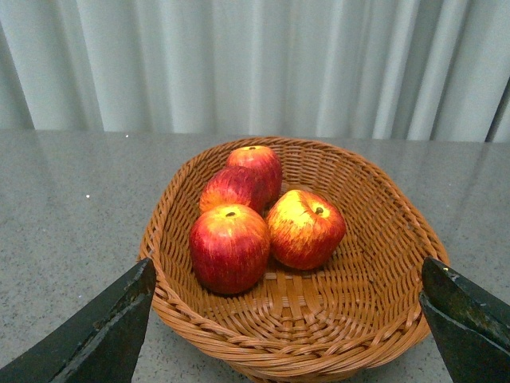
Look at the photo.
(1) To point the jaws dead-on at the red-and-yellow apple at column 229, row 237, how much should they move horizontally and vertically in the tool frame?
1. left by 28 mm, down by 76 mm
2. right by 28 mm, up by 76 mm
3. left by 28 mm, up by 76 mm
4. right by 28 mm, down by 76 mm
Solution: 1. left by 28 mm, down by 76 mm
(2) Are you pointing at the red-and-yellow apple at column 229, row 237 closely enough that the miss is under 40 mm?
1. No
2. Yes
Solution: 1. No
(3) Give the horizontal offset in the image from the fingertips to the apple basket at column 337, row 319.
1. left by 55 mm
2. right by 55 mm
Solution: 2. right by 55 mm
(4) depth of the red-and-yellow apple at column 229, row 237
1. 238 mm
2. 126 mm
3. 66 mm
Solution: 1. 238 mm
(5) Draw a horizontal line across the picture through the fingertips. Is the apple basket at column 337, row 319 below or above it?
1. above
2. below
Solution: 2. below
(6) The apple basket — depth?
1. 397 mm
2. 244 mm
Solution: 2. 244 mm
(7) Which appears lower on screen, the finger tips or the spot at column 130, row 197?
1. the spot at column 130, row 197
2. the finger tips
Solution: 2. the finger tips
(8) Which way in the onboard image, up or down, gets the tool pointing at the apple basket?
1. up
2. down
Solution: 2. down
